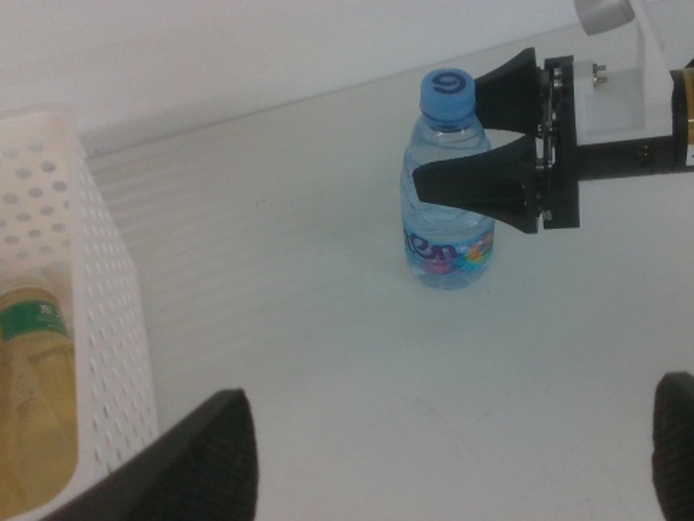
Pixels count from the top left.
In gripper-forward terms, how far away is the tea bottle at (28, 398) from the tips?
20.1cm

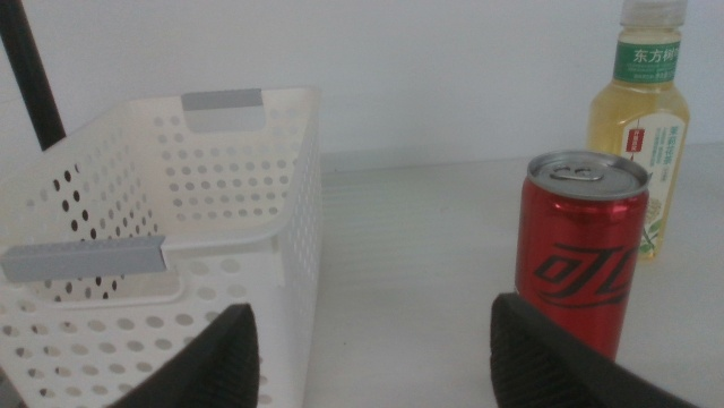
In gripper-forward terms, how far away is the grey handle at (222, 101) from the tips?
34.8cm

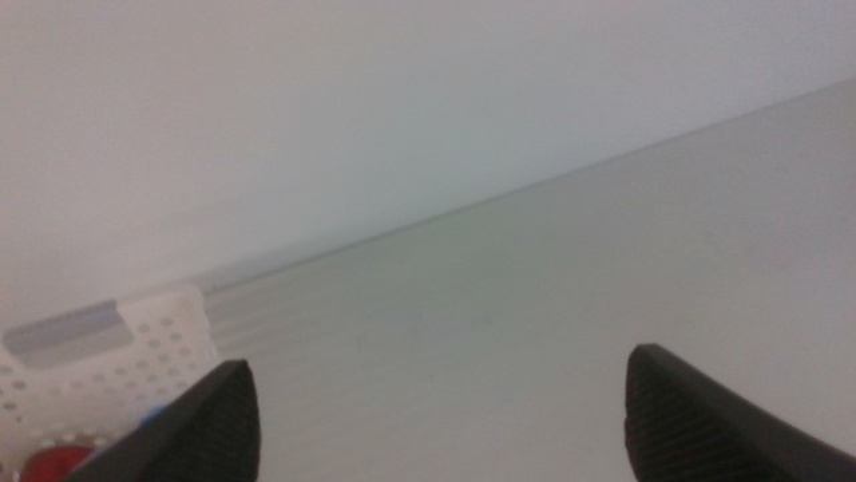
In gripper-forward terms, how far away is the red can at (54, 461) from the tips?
24.3cm

